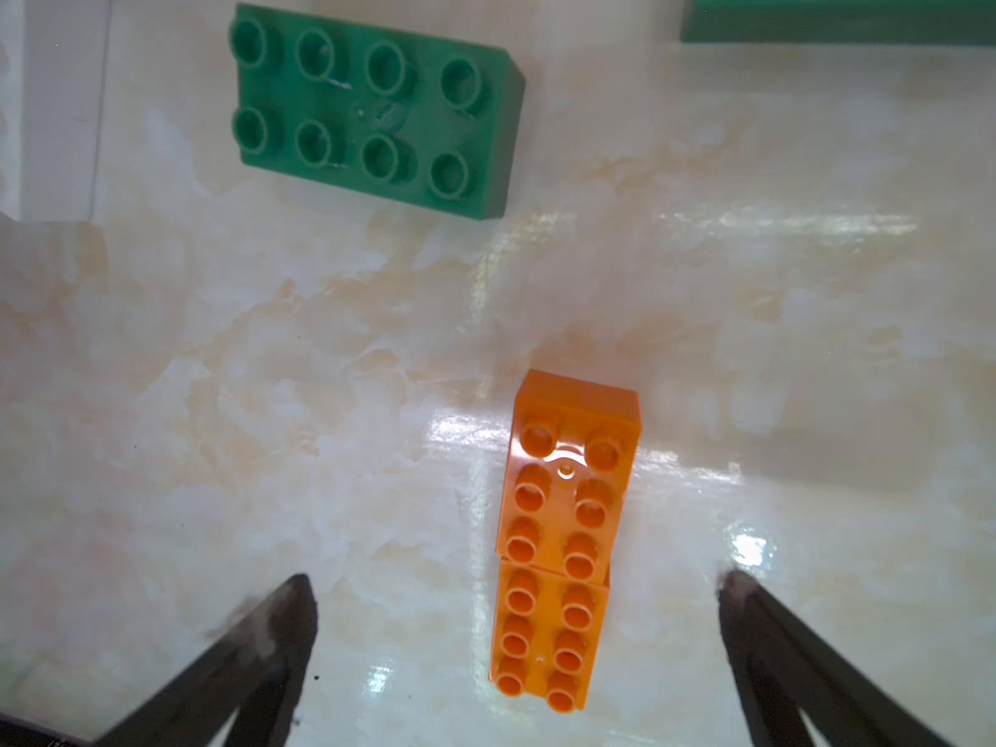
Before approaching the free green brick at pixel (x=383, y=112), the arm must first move 2.9 cm left and 9.3 cm up.
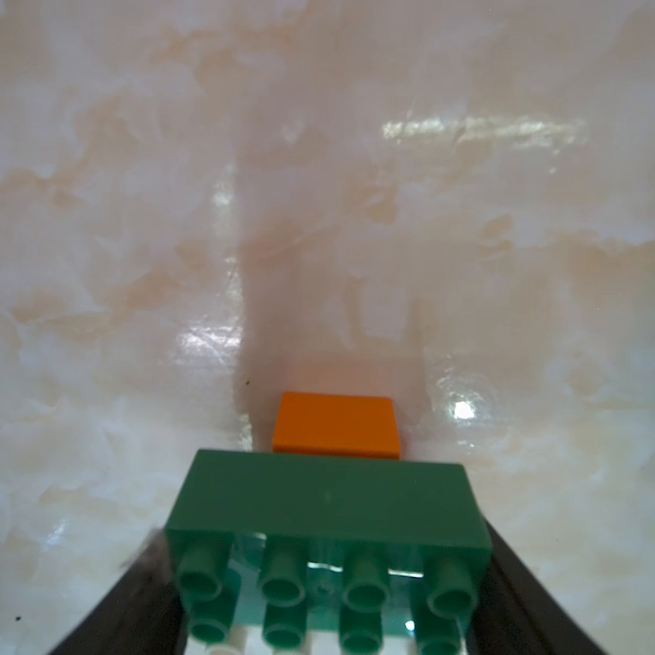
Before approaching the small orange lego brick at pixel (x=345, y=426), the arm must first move 0.6 cm right and 2.5 cm up.
